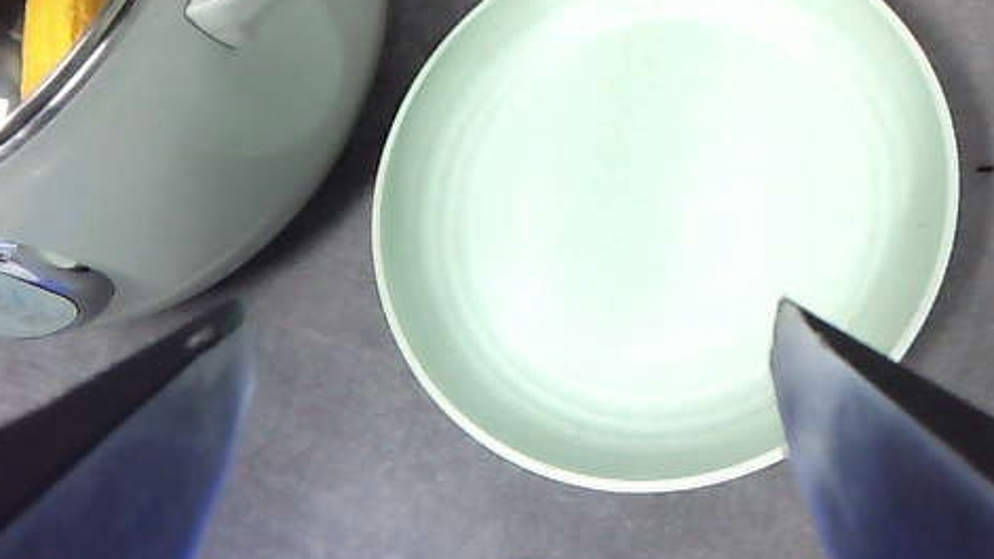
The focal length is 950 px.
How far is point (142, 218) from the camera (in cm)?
32.0
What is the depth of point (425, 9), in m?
0.416
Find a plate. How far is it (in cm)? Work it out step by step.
Pixel: (680, 127)
Edges: (433, 396), (890, 11)
Span in pixels = sqrt((890 - 433)^2 + (396 - 11)^2) = 598 px
Actual span ≈ 19.7 cm
Depth = focal length * actual span / span in pixels = 950 * 19.7 / 598 = 31.3 cm
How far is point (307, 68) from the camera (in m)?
0.341
